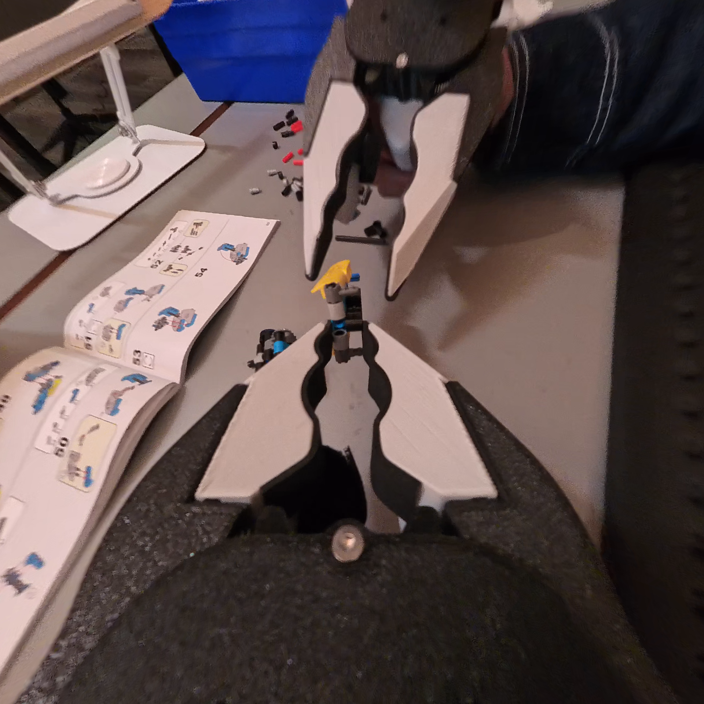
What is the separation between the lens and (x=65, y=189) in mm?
377

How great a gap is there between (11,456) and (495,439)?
11.76 inches

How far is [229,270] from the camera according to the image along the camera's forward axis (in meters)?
0.27

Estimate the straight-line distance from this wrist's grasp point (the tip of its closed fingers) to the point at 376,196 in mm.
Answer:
203

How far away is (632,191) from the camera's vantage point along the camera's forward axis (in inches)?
9.53

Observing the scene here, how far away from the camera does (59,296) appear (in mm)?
291

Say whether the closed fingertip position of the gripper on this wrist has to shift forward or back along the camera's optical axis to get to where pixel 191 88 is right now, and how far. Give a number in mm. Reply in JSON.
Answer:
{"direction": "forward", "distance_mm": 338}

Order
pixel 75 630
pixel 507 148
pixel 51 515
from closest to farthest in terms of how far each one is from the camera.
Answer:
1. pixel 75 630
2. pixel 51 515
3. pixel 507 148

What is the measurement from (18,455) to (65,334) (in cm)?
10.2

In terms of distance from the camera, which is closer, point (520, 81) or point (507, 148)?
point (520, 81)

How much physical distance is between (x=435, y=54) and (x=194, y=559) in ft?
0.70

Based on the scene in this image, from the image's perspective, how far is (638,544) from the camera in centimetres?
13.5

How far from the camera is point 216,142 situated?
0.39m

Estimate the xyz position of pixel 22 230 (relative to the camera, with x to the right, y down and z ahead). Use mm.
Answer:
(-398, -147, 357)

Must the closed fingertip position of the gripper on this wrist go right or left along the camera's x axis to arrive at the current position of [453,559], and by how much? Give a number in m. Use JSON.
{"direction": "right", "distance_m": 0.017}

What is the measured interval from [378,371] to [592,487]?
147mm

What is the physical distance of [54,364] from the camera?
0.23 metres

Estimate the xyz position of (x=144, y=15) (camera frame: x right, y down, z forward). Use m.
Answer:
(-0.198, -0.320, 0.281)

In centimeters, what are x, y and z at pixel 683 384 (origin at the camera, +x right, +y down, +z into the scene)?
(17.7, 1.8, 15.8)

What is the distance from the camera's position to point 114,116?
1814mm

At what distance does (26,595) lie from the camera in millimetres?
167

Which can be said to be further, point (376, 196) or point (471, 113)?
point (376, 196)

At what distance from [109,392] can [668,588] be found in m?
0.32

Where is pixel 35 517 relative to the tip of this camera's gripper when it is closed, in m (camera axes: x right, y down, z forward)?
(-0.198, 0.118, 0.032)

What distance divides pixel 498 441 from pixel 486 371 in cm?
13.3

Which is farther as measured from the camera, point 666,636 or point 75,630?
point 666,636

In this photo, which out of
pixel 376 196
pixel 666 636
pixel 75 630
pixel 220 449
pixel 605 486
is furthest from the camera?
pixel 376 196
